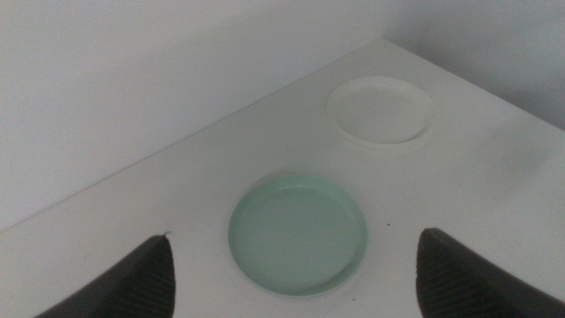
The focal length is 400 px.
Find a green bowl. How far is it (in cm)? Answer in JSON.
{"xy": [298, 231], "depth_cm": 55.4}
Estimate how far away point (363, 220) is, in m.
0.549
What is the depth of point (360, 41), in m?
0.850
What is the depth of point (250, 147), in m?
0.674
